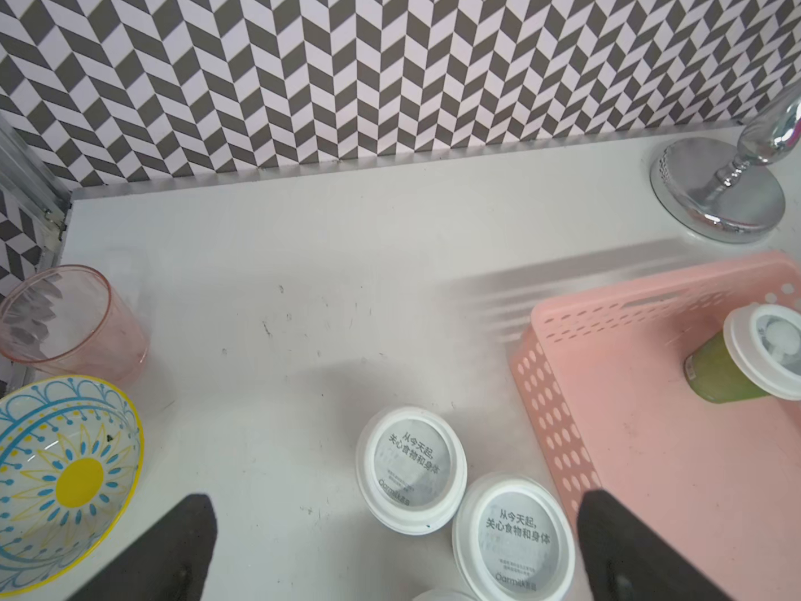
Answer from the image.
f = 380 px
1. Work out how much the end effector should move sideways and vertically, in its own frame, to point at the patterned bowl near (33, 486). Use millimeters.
In the gripper's frame, pointing the fingers straight at the patterned bowl near (33, 486) calls for a shift of 241 mm left and 157 mm down.
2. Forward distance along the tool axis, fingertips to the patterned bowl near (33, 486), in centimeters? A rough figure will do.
Something like 12 cm.
